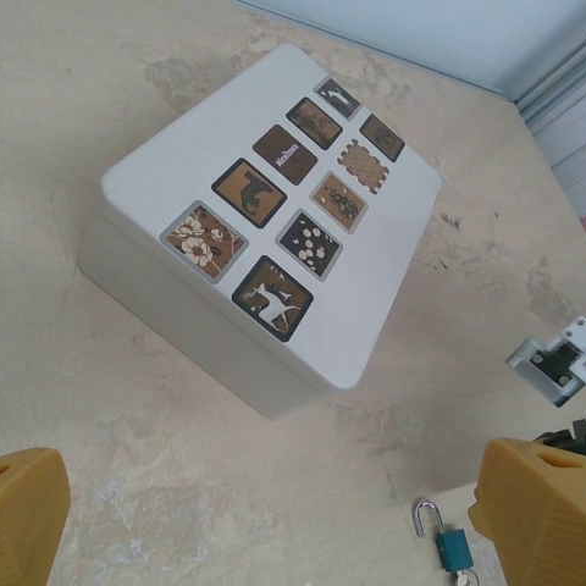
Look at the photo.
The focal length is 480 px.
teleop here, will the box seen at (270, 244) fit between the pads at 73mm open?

No

